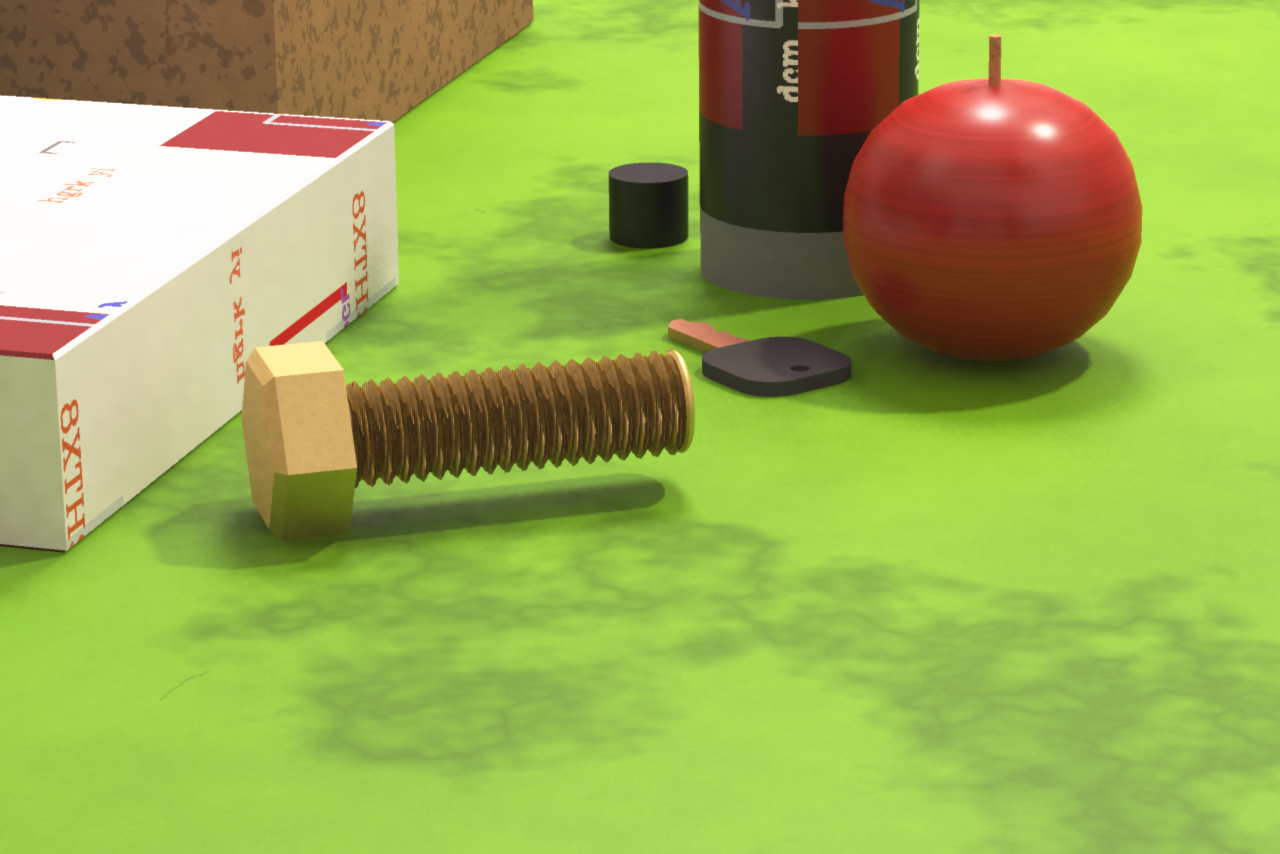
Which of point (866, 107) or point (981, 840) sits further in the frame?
point (866, 107)

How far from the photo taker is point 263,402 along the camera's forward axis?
27.72 inches

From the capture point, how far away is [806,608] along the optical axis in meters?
0.677

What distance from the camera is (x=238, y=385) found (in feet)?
2.552

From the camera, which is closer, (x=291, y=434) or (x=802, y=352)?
(x=291, y=434)

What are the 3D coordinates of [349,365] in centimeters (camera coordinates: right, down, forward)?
(-6.0, -1.3, 81.0)

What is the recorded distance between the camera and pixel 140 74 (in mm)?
926

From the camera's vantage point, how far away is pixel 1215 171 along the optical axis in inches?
37.28

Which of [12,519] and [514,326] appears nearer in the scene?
[12,519]

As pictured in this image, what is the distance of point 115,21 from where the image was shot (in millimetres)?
924

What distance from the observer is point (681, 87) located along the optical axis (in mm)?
1032

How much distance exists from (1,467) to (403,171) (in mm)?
266

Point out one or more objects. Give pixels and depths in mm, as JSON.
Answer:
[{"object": "cap", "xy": [648, 205], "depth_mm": 885}]

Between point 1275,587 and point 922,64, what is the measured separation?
15.41 inches

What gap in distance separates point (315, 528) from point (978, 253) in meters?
0.151

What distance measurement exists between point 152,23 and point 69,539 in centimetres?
24.4

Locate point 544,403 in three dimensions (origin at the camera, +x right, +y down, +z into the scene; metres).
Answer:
(-0.017, -0.004, 0.720)

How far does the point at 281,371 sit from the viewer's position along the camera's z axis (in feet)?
2.312
